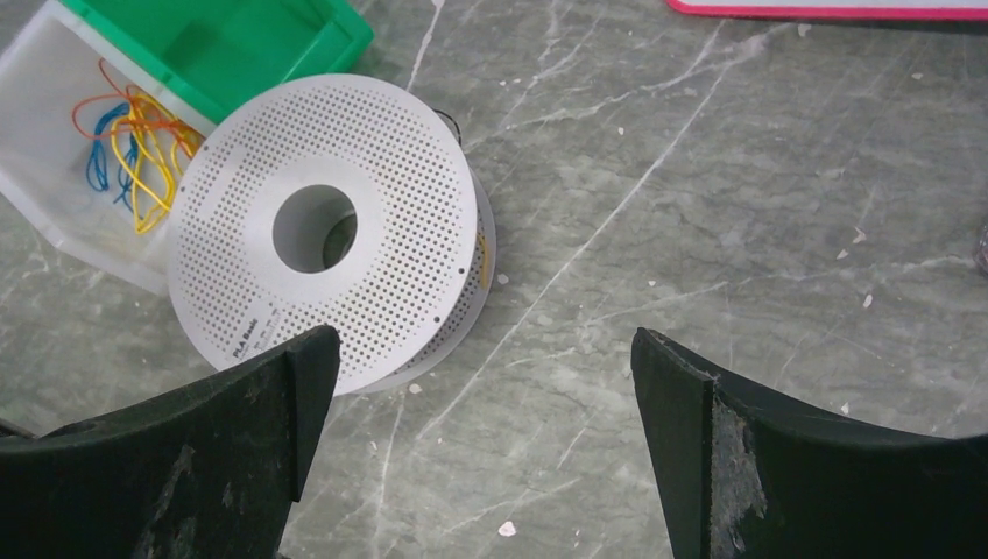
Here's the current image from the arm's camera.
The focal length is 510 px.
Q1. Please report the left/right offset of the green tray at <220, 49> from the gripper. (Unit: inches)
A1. 9.0 to the left

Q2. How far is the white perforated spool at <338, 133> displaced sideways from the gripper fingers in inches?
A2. 3.8 to the left

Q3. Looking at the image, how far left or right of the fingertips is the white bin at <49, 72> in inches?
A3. 12.9 to the left

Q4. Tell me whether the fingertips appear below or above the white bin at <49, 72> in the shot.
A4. below

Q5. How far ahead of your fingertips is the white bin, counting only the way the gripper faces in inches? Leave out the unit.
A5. 10.5

